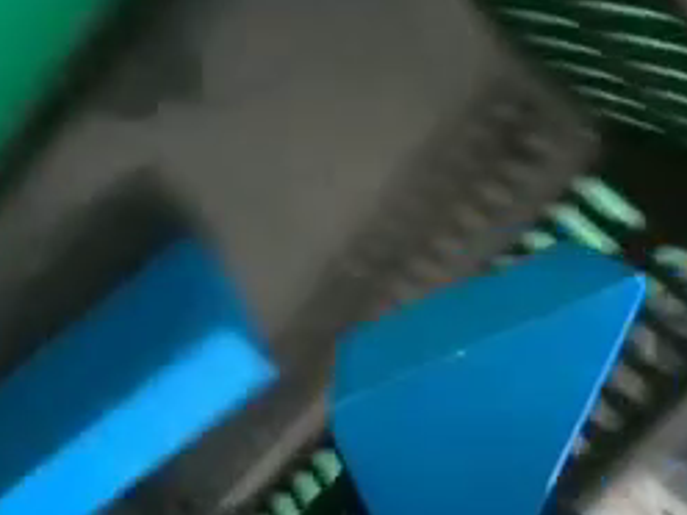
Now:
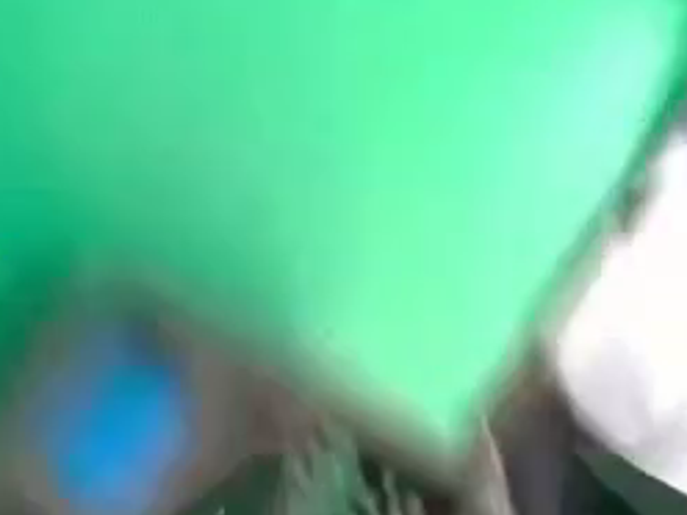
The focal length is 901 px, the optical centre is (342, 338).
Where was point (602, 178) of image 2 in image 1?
out of view
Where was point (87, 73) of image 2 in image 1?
out of view
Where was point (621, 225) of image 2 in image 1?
out of view
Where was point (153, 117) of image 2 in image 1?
out of view
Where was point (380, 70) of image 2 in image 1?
out of view
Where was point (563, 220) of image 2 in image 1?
out of view
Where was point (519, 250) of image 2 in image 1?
out of view
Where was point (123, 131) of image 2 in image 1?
out of view
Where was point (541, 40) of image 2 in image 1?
out of view
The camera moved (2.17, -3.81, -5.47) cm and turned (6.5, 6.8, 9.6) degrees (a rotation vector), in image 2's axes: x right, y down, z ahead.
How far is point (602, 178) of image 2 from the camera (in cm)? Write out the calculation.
In image 1: out of view, so can't triangulate
Depth by eye ≈ 26.1 cm
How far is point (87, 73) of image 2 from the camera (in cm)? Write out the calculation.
In image 1: out of view, so can't triangulate
Depth by eye ≈ 16.8 cm
